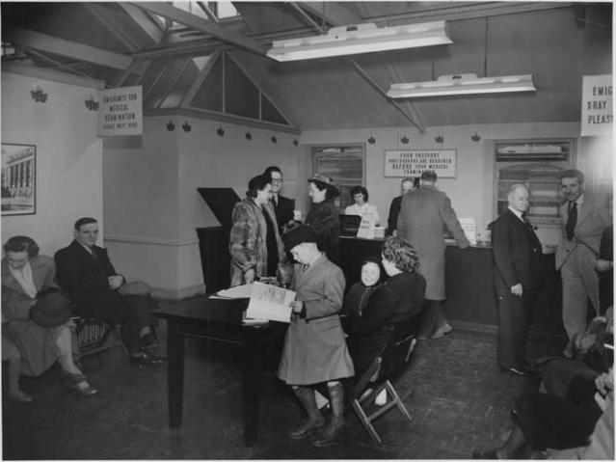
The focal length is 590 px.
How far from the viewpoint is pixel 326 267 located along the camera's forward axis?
11.9ft

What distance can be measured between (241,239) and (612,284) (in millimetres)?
3040

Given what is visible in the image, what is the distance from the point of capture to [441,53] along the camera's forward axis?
7572 mm

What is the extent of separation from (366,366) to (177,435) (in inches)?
52.0

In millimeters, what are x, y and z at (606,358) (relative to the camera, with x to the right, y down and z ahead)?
(1589, 677, 3154)

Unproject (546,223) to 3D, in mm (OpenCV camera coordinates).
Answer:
(3559, -115, 8862)

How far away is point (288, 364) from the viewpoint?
3.65m

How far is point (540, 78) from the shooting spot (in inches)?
307

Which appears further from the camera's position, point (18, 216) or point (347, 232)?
point (347, 232)

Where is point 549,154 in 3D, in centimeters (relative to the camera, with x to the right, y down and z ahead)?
(358, -113, 882)

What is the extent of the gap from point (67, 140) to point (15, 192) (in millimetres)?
757

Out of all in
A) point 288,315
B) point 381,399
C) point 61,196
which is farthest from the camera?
point 61,196

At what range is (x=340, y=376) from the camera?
3602 mm

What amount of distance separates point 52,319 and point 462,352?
11.9 feet

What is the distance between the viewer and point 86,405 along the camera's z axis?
4311mm

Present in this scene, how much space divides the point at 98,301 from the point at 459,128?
250 inches

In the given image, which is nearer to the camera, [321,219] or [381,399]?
[381,399]

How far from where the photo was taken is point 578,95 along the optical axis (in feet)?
26.2

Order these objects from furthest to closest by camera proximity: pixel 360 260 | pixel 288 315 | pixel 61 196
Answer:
pixel 360 260
pixel 61 196
pixel 288 315

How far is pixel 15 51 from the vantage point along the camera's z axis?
562 cm

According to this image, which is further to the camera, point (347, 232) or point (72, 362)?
point (347, 232)

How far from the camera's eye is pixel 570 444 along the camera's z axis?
2.82 meters

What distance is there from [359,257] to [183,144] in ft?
9.14
